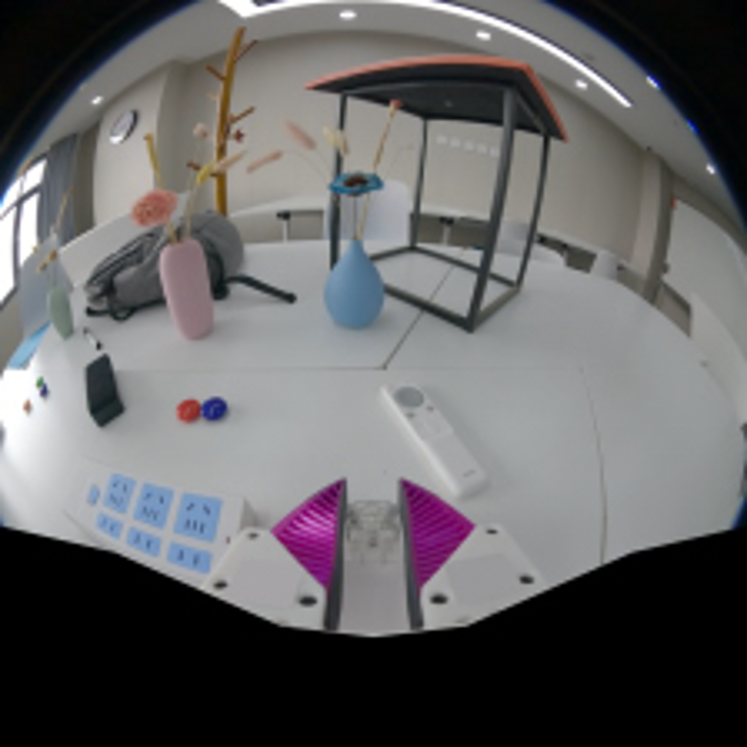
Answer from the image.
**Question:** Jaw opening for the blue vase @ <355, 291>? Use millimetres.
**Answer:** 81 mm

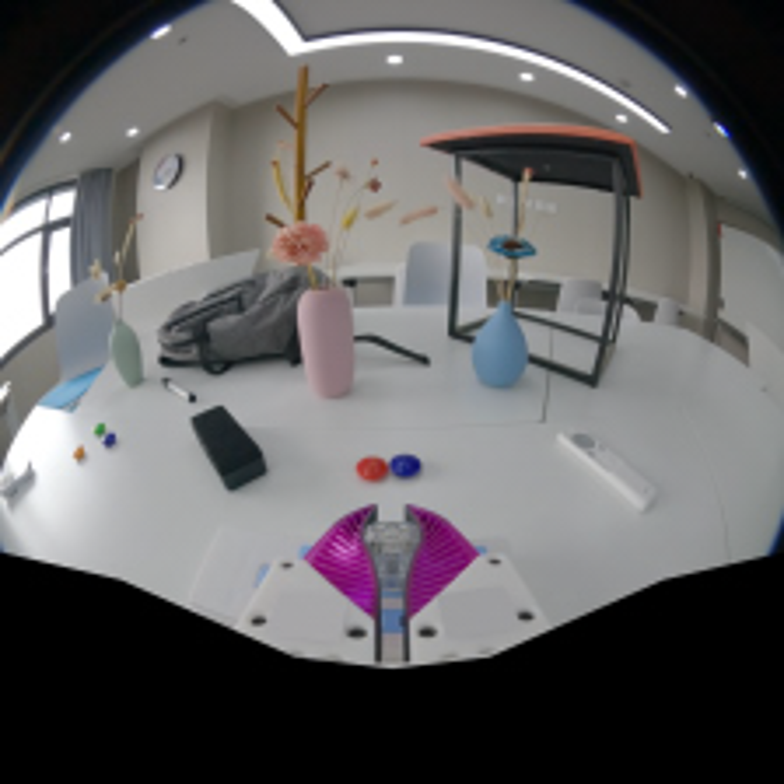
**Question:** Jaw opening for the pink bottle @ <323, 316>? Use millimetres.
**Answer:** 68 mm

